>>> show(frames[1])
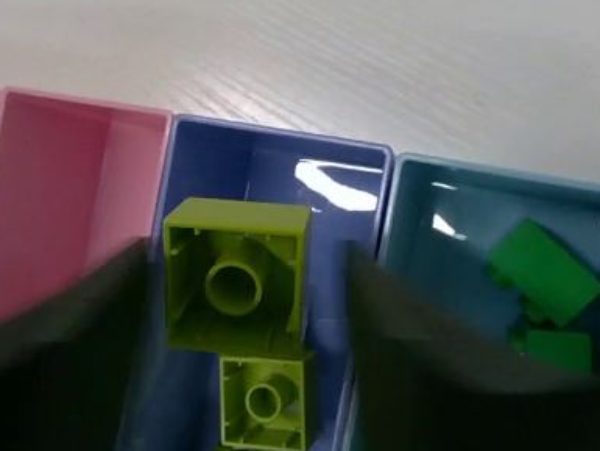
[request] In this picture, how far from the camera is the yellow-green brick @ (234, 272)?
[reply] Close to 150 mm.
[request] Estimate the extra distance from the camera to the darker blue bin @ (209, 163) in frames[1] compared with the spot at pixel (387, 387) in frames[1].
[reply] It's 143 mm farther away.
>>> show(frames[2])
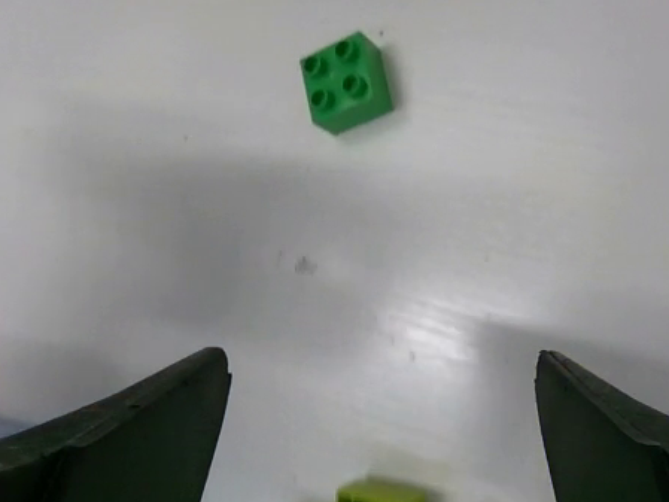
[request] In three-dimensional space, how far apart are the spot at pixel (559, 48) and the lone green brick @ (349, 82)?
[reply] My estimate is 87 mm.
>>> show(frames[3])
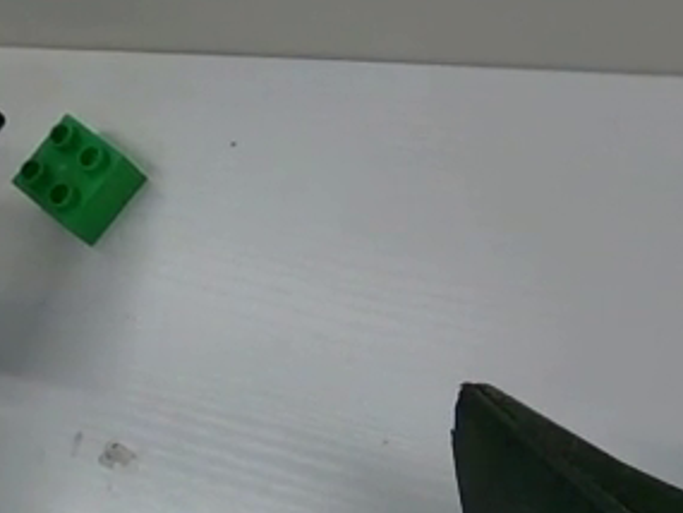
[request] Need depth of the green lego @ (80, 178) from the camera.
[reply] I'd estimate 315 mm.
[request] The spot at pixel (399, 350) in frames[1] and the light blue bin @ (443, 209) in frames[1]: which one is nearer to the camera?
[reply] The spot at pixel (399, 350) in frames[1] is in front.
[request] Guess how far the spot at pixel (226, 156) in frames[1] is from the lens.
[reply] It's 238 mm away.
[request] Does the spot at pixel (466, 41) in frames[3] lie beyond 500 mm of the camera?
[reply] No.
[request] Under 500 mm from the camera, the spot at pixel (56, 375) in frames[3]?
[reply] Yes.
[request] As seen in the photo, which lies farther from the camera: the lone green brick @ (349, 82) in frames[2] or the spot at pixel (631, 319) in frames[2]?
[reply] The lone green brick @ (349, 82) in frames[2], by depth.
